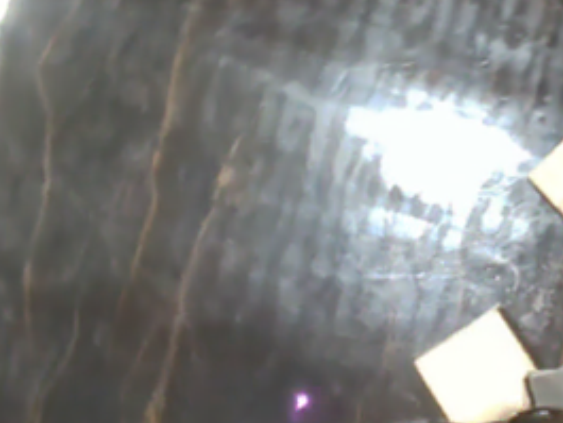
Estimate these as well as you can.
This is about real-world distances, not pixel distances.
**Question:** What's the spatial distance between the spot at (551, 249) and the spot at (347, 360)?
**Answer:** 3.0 inches.

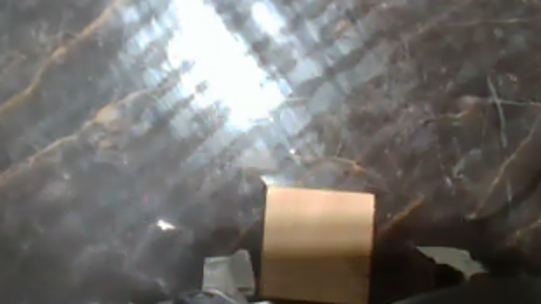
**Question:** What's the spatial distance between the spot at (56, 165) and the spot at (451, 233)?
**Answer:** 4.8 inches.

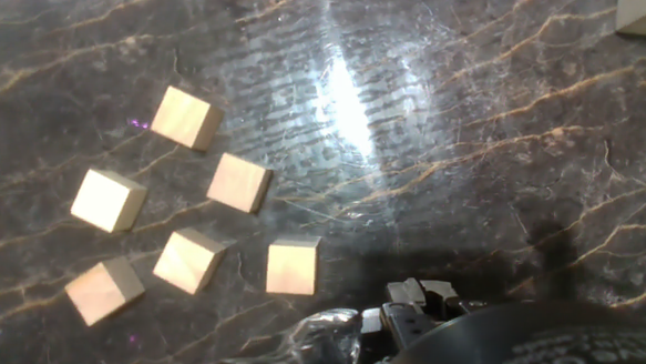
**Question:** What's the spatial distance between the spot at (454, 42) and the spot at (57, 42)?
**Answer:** 10.8 inches.

